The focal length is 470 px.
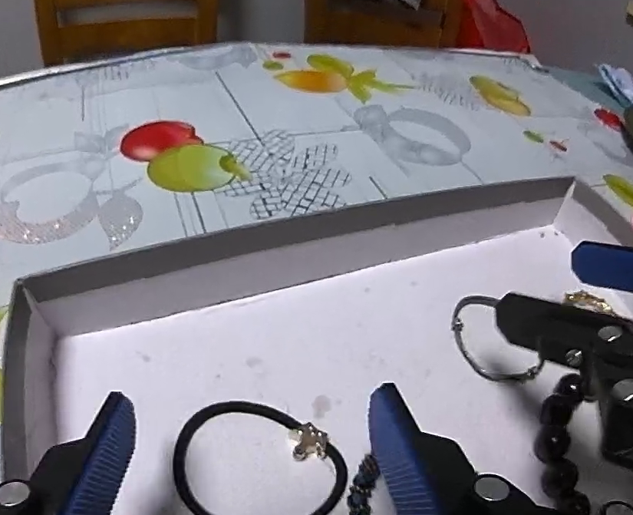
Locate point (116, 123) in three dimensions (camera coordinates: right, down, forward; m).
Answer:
(-0.137, -0.095, 0.299)

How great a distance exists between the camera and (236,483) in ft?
0.46

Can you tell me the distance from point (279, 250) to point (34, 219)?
0.14 m

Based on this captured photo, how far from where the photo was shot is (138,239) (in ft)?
0.72

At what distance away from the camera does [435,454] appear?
0.09 meters

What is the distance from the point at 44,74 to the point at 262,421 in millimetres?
367

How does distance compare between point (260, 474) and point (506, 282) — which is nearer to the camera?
point (260, 474)

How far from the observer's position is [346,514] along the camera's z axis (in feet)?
0.45

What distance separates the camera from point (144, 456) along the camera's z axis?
140 mm

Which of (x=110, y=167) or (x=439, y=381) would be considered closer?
(x=439, y=381)

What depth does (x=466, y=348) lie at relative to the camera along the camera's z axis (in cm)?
19.4

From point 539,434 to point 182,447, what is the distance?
5.25 inches

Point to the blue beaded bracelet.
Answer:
(361,503)

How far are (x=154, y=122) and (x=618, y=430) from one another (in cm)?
31.3

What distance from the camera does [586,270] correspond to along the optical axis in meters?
0.18

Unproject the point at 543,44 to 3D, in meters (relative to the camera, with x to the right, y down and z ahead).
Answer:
(0.633, -0.578, 1.090)

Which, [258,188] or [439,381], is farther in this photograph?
[258,188]

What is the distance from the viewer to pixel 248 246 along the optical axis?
18.2 centimetres
